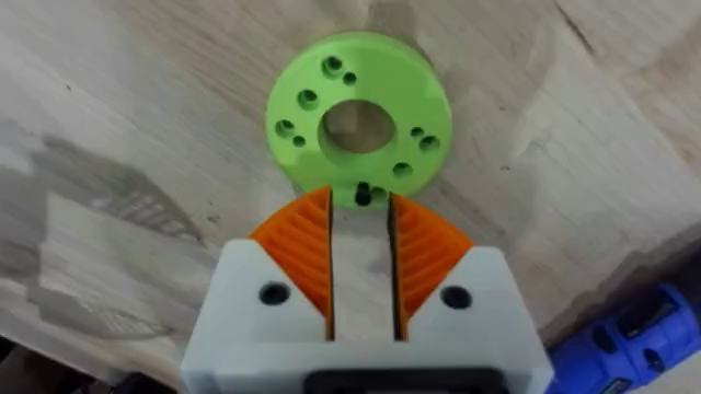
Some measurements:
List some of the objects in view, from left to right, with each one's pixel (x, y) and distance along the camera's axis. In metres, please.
1. green disc with holes: [381, 70], 0.171 m
2. blue power tool: [623, 350], 0.237 m

